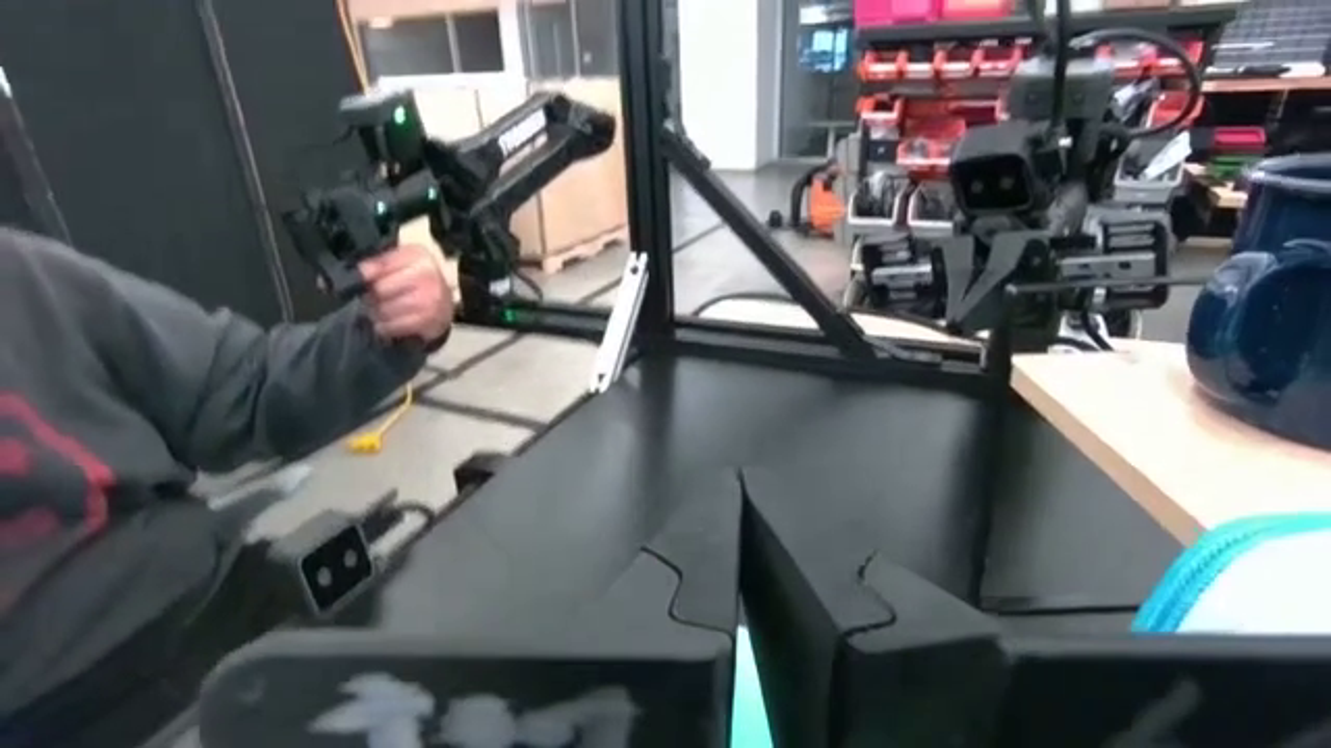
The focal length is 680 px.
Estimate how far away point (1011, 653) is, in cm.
3.5
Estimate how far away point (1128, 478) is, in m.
0.235
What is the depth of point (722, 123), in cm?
487.7
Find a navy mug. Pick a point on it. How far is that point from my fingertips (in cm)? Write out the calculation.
Where the fingertips would meet: pixel (734, 490), depth ~ 10.9 cm
Navy mug: pixel (1259, 325), depth ~ 22.8 cm
Ahead = object depth - fingertip depth = 22.8 - 10.9 = 11.9 cm
Right of the fingertips ~ 19.2 cm
Down from the fingertips ~ -3.6 cm
Total distance = sqrt(ahead**2 + right**2 + down**2) = sqrt(11.9**2 + 19.2**2 + (-3.6)**2) = 22.9 cm
